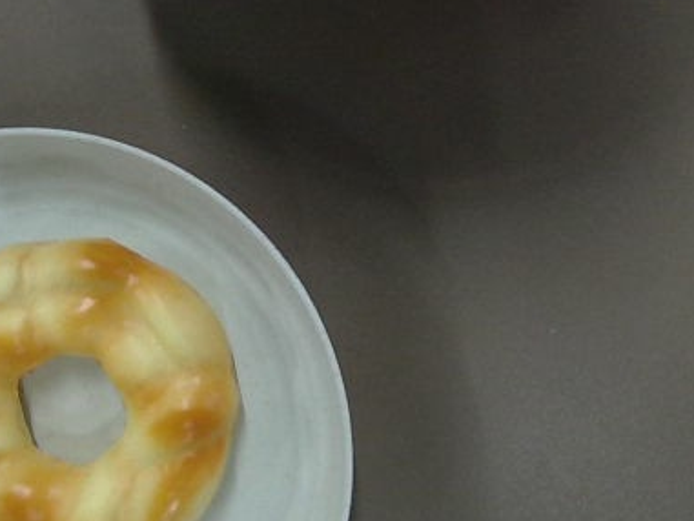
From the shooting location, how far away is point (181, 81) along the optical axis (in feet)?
0.91

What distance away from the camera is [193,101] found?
0.28 metres

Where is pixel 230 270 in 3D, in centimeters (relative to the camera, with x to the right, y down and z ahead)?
(-3.9, 0.3, 27.8)

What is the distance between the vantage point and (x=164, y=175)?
0.27 metres

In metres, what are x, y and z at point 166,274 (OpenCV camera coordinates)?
(-0.059, 0.005, 0.276)

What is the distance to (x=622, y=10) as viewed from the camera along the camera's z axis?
0.875 feet

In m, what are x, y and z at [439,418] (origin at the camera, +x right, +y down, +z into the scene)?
(0.030, 0.051, 0.282)

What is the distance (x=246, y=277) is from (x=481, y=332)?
7.9cm

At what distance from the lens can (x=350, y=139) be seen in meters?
0.28

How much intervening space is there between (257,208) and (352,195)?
0.105 feet

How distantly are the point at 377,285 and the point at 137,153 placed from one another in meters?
0.09

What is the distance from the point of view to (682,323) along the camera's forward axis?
27.5 cm

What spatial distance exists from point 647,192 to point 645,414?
71mm

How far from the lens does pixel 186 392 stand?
264 mm

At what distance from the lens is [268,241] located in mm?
272

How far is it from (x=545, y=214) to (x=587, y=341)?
0.04m

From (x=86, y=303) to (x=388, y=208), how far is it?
10.2cm

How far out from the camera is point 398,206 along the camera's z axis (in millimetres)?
277
